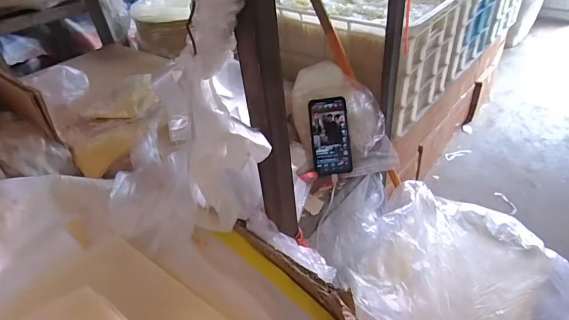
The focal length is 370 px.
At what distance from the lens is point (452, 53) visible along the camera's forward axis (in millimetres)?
1100

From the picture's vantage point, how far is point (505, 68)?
2068 millimetres

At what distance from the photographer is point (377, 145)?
74.9 cm

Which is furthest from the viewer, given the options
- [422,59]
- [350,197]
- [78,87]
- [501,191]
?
[501,191]

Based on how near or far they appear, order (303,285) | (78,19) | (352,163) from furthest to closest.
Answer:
(78,19), (352,163), (303,285)

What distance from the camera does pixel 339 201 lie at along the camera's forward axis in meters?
0.702

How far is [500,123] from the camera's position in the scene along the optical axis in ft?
5.592

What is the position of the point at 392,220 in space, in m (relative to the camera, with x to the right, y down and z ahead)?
(0.234, 0.130, 0.769)

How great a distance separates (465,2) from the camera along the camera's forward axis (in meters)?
1.019

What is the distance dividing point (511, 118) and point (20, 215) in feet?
6.306

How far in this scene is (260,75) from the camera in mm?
417

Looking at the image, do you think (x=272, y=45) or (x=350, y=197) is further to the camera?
(x=350, y=197)

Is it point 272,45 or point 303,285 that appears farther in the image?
point 303,285

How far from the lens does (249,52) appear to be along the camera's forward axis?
1.335 feet

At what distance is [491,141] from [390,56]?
1.152 metres

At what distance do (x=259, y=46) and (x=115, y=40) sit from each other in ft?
4.016

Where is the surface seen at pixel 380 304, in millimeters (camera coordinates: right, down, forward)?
(201, 299, 740)

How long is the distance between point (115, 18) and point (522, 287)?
60.08 inches

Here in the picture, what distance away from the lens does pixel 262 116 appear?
0.449 meters

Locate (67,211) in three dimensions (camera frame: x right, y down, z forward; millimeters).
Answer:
(-393, 94, 695)

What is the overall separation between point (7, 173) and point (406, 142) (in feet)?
3.408

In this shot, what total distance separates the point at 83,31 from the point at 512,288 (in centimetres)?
208.7

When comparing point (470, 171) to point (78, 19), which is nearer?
point (470, 171)
